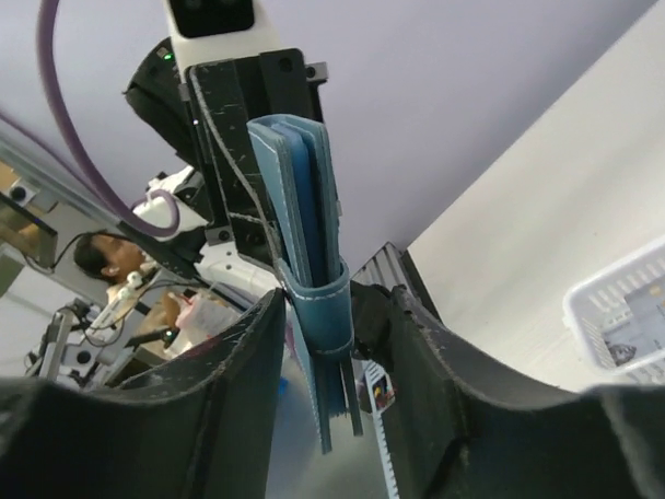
Input: To approach the pale credit card at (656, 313) from its side facing away from the gripper, should you come in from the right or left, in the camera's view?
(a) left
(b) right
Output: (b) right
Input: Which image half, left or right, should the arm drop a lid in so it is on the other side from the pale credit card at (656, 313)?
(a) left
(b) right
Output: (a) left
